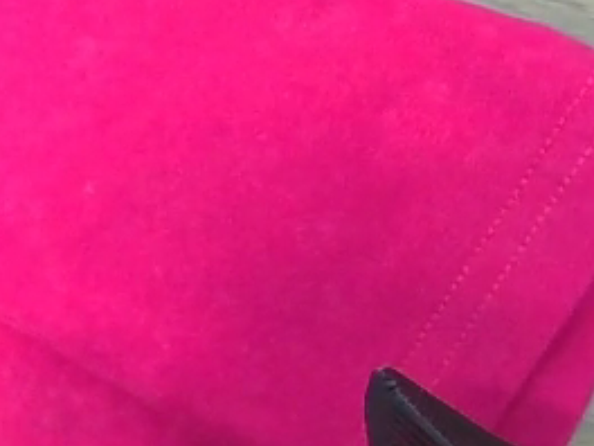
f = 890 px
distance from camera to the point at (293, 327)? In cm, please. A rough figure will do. The point at (293, 327) sits about 19 cm away.
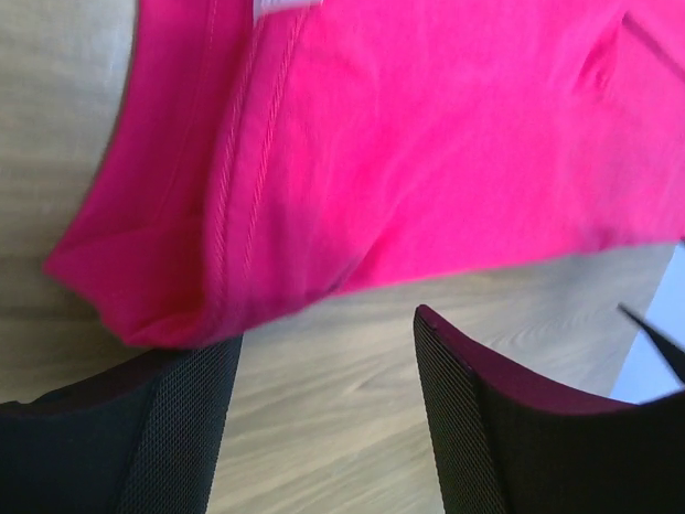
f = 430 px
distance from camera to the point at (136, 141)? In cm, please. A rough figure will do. The point at (136, 141) sits about 11 cm away.
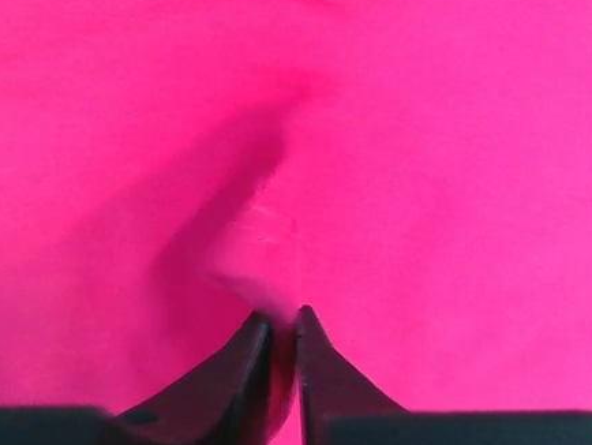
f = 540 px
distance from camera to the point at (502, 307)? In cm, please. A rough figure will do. The point at (502, 307) sits about 23 cm away.
